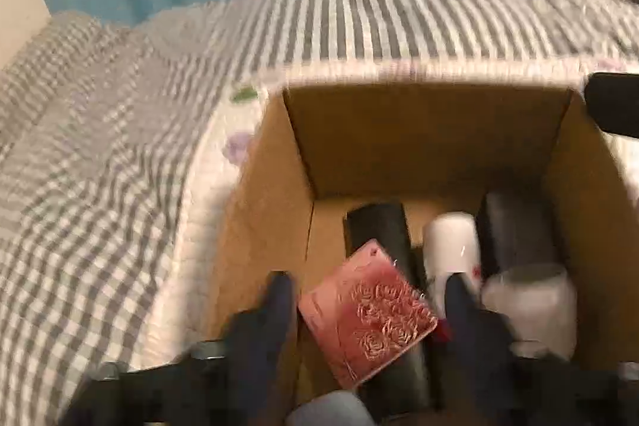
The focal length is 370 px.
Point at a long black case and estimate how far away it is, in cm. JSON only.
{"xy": [386, 240], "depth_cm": 24.1}
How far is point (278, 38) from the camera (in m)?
0.387
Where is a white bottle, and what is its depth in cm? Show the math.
Location: (452, 251)
Edges: (424, 267), (480, 259)
Size in pixels = √((480 − 424)² + (267 − 259)²) = 57 px
Real size ≈ 3.4 cm
Distance = focal length × real size ÷ size in pixels = 370 × 3.4 ÷ 57 = 22.1 cm
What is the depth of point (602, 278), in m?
0.160
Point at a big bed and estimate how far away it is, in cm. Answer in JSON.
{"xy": [85, 150], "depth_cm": 31.6}
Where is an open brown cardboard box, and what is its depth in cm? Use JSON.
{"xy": [428, 138], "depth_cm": 22.2}
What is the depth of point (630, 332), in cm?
12.8
